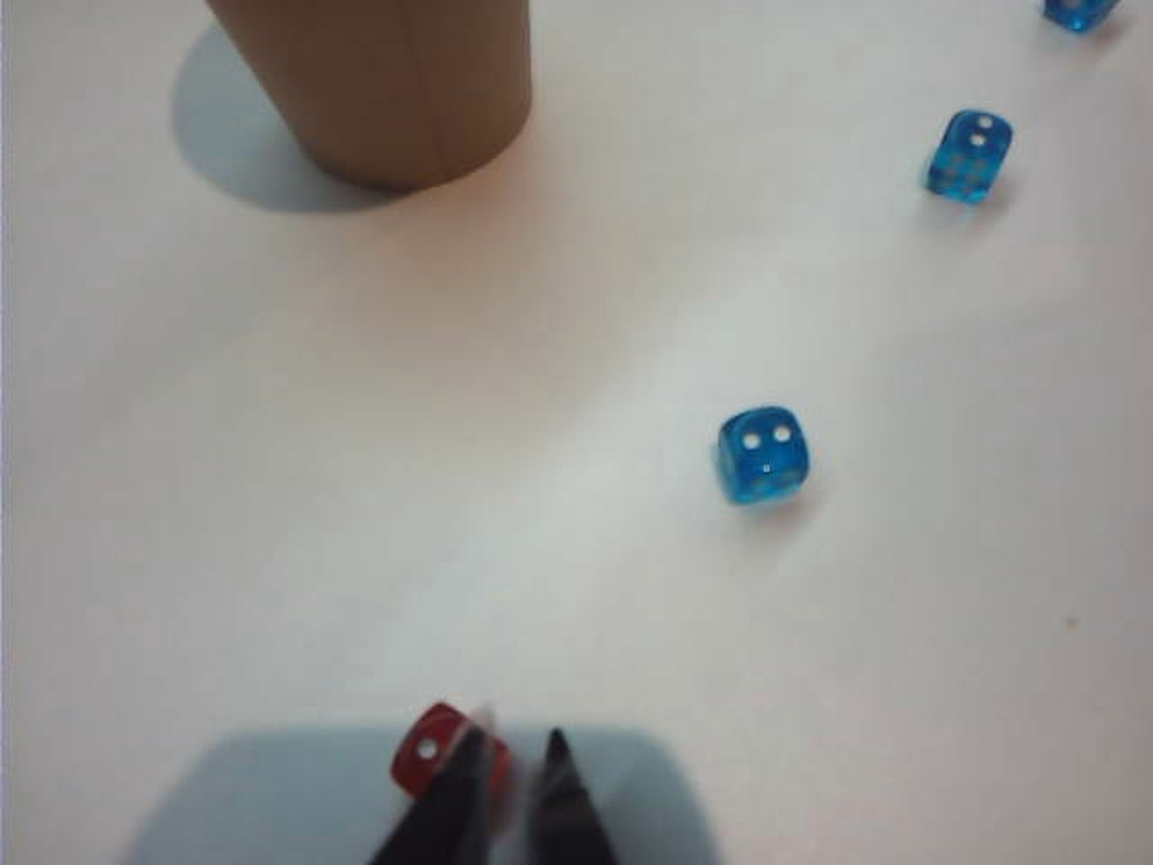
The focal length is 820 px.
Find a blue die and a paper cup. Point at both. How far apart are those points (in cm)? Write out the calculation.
Blue die: at (762, 453), depth ~ 12.3 cm
Paper cup: at (390, 81), depth ~ 13.9 cm
Gap across the image ~ 8.7 cm
Depth gap = 13.9 - 12.3 = 1.6 cm
Total distance = sqrt(gap across the image**2 + depth gap**2) = sqrt(8.7**2 + 1.6**2) = 8.8 cm
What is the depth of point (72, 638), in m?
0.128
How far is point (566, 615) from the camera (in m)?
0.125
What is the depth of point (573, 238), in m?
0.158
